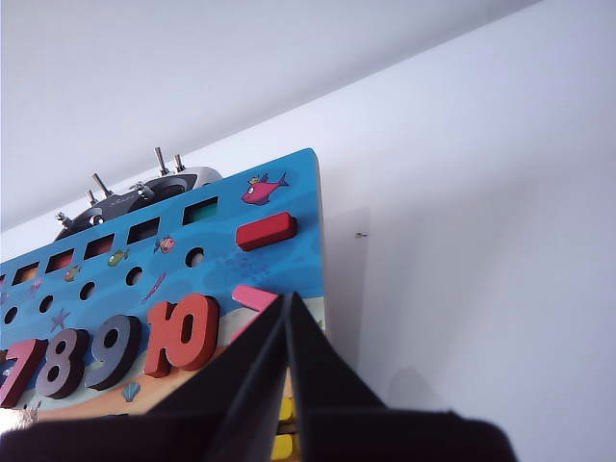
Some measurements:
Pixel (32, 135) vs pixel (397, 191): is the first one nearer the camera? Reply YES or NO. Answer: NO.
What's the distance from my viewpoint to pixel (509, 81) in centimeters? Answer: 34.3 cm.
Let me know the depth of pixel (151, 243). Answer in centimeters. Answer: 27.4 cm.
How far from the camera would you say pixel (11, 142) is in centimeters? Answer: 63.0 cm.
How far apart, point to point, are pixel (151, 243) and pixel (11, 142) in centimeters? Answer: 50.6 cm.
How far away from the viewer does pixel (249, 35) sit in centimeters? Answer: 50.5 cm.
